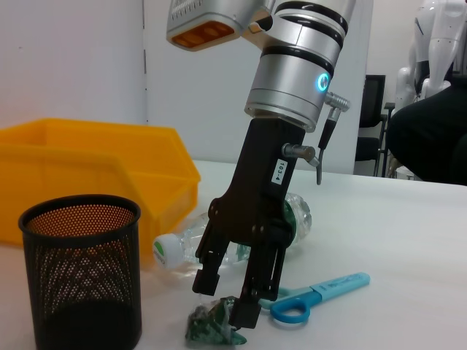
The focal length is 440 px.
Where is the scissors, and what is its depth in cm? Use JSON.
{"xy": [302, 299], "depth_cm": 39.4}
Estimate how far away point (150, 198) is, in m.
0.561
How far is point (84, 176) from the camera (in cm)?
43.6
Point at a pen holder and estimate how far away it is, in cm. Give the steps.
Pixel: (80, 238)
Edge pixels: (27, 273), (138, 271)
Size in the image = sqrt((138 - 27)**2 + (273 - 271)**2) = 111 px
Real size ~ 7.5 cm
Depth = focal length * real size / size in the image = 440 * 7.5 / 111 = 29.7 cm
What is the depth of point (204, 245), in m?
0.352
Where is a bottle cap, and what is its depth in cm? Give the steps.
Pixel: (168, 251)
Edge pixels: (162, 235), (173, 267)
Size in the image = sqrt((173 - 162)**2 + (267 - 235)**2) = 34 px
Real size ~ 3.2 cm
Depth = focal length * real size / size in the image = 440 * 3.2 / 34 = 41.4 cm
